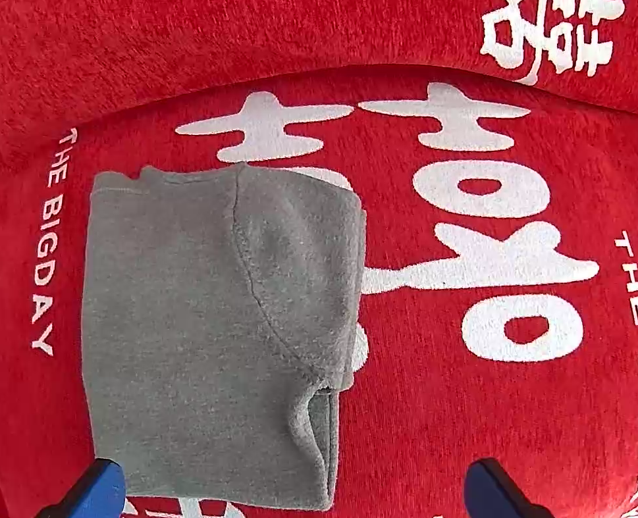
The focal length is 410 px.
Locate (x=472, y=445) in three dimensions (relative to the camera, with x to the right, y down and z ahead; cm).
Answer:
(13.8, 15.6, 30.9)

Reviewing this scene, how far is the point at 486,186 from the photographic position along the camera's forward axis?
0.389 m

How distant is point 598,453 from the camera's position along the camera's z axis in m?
0.296

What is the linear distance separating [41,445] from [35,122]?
1.290 ft

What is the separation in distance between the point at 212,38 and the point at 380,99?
19.5 centimetres

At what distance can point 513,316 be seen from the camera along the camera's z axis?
0.339 metres

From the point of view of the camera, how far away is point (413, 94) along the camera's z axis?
1.453 feet

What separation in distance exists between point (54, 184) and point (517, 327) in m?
0.546

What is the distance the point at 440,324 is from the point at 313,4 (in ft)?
1.049

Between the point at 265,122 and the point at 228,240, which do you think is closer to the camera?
the point at 228,240

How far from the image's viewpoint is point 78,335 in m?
0.353

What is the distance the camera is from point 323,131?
42.4 centimetres

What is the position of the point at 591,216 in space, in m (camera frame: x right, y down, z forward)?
(0.301, -0.064, 0.378)

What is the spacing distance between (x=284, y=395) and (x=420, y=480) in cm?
14.7

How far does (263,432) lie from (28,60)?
45.5 centimetres

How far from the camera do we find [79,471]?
0.315 meters

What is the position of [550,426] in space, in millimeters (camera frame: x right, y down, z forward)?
(218, 141, 307)

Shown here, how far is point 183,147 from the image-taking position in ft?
1.423

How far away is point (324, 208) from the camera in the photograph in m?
0.343

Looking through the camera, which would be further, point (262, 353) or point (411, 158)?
point (411, 158)

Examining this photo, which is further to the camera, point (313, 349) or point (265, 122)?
point (265, 122)
